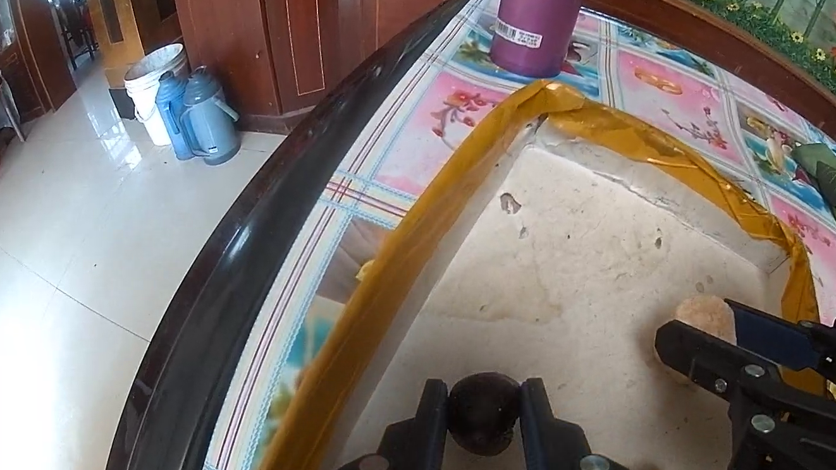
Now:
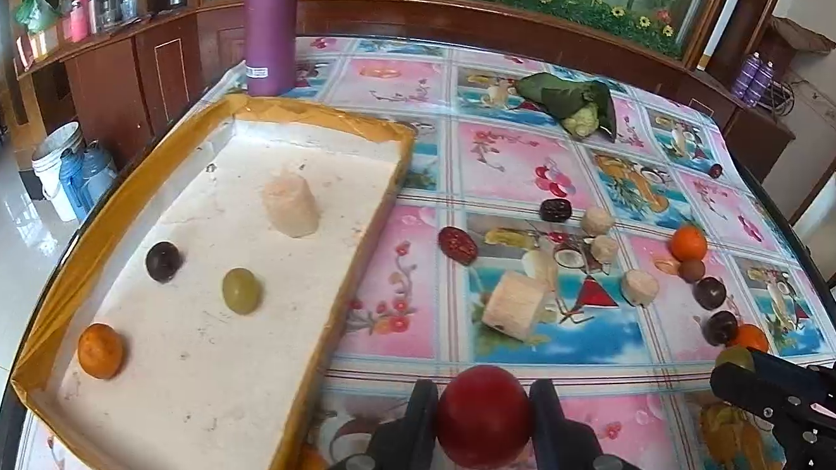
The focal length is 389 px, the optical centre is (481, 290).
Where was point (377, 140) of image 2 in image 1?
[752, 232]
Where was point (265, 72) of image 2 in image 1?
[537, 40]
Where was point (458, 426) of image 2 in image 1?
moved
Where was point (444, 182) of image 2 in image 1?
hidden
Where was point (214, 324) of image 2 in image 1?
out of view
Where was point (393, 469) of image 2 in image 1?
on the gripper
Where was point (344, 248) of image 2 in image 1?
hidden
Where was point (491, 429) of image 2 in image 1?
moved
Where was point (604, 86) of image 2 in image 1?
out of view
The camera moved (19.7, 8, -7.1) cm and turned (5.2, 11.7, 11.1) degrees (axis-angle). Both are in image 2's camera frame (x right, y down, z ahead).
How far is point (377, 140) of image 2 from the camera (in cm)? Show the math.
Same point in image 1: (752, 232)
Lens distortion: too large to triangulate
Depth ≈ 29.0 cm
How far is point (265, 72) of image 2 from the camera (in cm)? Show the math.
Same point in image 1: (537, 40)
Lens distortion: too large to triangulate
Depth ≈ 33.5 cm
